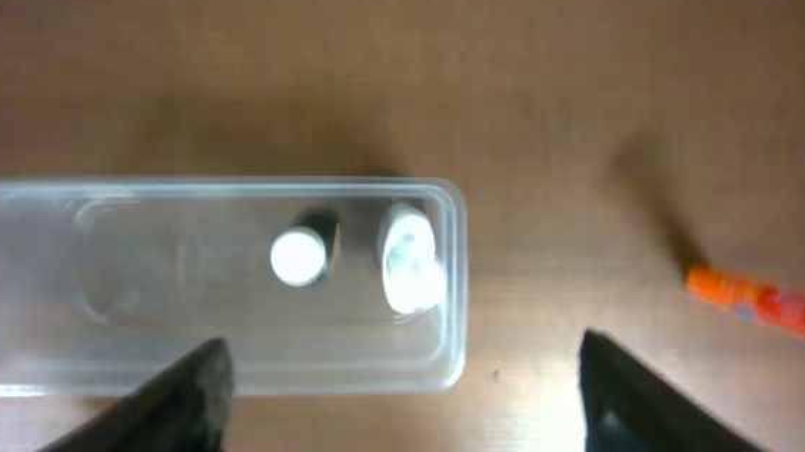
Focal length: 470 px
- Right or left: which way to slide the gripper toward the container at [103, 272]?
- Going by the photo, left.
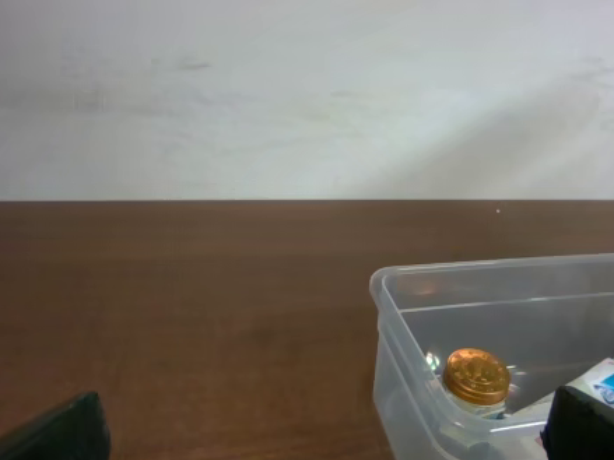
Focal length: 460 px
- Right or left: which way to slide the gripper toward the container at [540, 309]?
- Going by the photo, right.
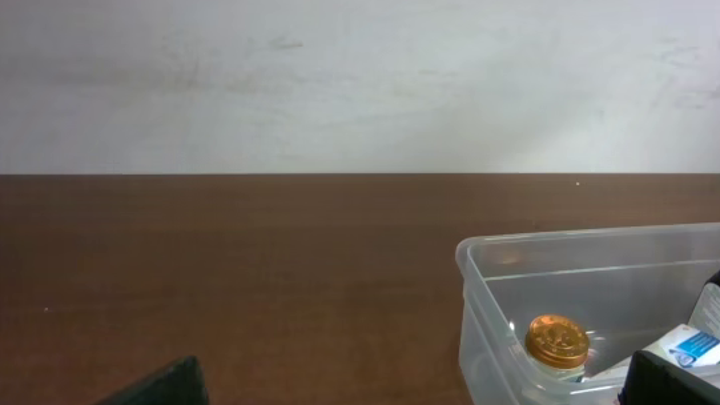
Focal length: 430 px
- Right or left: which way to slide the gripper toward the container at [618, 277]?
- Going by the photo, right.
